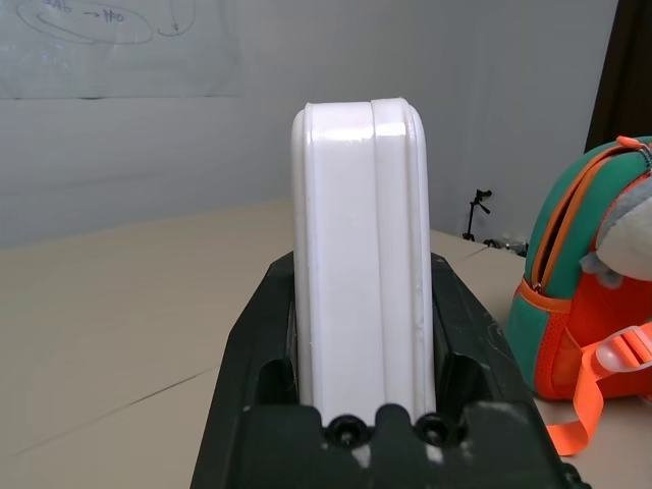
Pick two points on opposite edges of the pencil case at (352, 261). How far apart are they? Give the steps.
Real size ≈ 2.8 cm
Opposite edges: (295, 264), (429, 259)
Size in the image = √((429 - 295)² + (264 - 259)²) = 134 px
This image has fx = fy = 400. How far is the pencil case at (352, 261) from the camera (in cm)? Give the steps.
Distance = focal length × real size / size in the image = 400 × 2.8 / 134 = 8.4 cm
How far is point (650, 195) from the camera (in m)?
0.318
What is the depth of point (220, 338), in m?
0.470
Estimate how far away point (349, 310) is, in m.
0.082
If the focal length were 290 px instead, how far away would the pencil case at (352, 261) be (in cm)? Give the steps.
Distance = focal length × real size / size in the image = 290 × 2.8 / 134 = 6.1 cm
